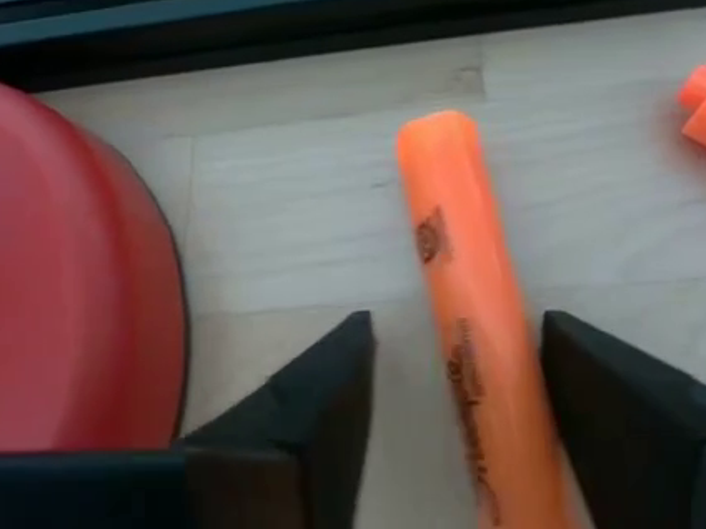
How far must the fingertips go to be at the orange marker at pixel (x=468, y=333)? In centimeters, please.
1.3cm.

